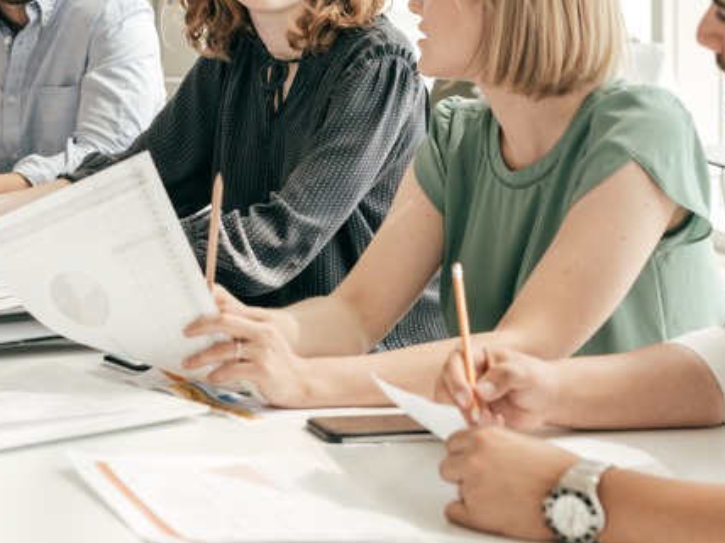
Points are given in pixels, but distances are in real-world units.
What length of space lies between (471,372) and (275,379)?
0.27 metres

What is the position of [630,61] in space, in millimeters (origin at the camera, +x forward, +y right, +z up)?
(2201, 370, 290)

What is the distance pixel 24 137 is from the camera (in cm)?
366

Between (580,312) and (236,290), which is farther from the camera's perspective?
(236,290)

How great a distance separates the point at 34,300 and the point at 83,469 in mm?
317

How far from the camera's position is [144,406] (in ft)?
5.63

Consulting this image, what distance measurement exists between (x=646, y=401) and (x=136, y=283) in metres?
0.57

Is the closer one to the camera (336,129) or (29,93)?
(336,129)

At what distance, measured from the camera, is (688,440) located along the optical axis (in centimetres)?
172

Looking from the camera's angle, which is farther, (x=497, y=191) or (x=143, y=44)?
(x=143, y=44)

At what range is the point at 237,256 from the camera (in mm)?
2369

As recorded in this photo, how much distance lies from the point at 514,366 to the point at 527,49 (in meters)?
0.56

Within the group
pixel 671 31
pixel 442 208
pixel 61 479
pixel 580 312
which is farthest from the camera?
pixel 671 31

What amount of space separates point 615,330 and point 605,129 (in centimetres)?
26

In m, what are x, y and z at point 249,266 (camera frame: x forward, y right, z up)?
(2.38, -0.17, 0.01)

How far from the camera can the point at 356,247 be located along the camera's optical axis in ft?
8.63

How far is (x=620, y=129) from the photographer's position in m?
2.00

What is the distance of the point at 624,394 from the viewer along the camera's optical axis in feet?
5.68

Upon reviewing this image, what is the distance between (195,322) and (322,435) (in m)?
0.21

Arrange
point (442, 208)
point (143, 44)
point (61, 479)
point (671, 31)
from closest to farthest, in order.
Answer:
point (61, 479), point (442, 208), point (143, 44), point (671, 31)

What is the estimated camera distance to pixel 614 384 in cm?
173

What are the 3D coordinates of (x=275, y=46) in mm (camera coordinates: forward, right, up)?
(2731, -152, 392)

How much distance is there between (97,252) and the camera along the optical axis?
5.46 ft
